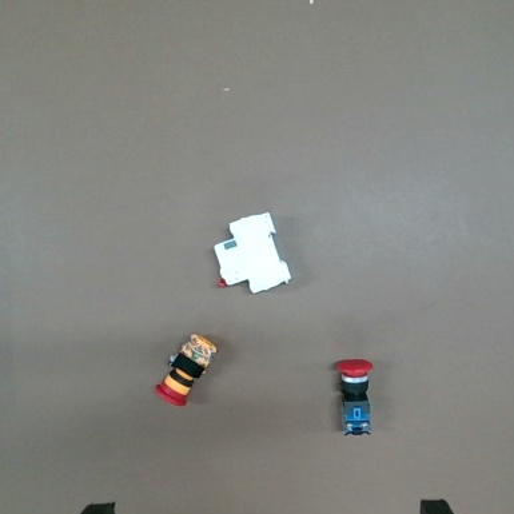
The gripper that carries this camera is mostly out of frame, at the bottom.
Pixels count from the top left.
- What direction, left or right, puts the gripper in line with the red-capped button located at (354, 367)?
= right
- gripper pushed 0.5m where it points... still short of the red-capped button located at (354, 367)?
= no
